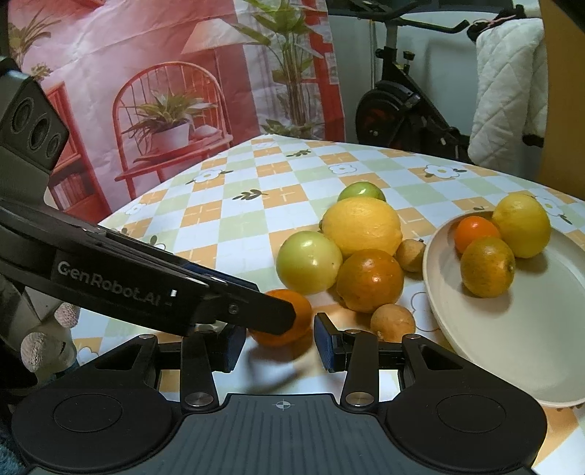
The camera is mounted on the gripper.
> Which would the camera see as farther away: the surface at 307,62 or the surface at 177,348?
the surface at 307,62
